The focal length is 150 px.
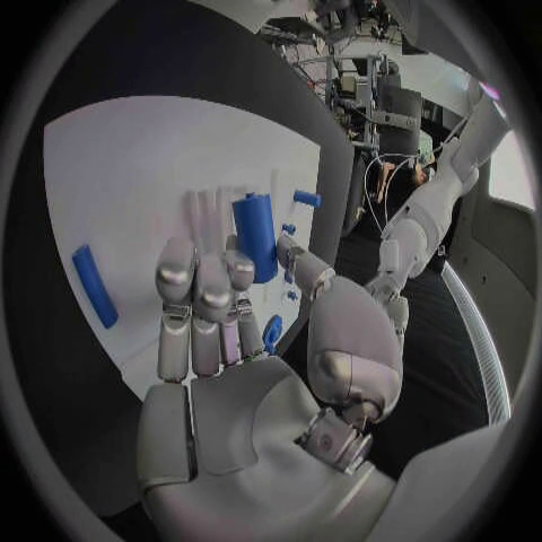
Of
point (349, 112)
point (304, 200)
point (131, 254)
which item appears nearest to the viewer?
point (131, 254)

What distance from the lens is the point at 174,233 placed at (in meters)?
0.116

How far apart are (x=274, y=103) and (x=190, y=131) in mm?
123

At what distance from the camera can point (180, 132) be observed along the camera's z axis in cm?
9.0

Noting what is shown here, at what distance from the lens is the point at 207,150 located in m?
0.114

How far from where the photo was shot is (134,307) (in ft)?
0.333

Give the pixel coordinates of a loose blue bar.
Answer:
[94, 286]

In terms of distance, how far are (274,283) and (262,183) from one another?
0.147 m

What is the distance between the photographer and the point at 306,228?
31.8cm

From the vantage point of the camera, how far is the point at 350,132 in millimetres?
1077

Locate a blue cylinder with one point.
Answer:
[256, 236]

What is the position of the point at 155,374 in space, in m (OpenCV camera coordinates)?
(-0.130, 0.098, 0.132)

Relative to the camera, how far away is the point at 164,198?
10.0 cm

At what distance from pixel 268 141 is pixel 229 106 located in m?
0.063

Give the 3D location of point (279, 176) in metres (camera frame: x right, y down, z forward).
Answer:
(0.018, -0.105, 0.197)

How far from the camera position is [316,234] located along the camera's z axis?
0.388 metres

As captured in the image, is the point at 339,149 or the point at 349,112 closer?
the point at 339,149

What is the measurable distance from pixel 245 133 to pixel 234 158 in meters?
0.027

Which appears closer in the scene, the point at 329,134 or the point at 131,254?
the point at 131,254
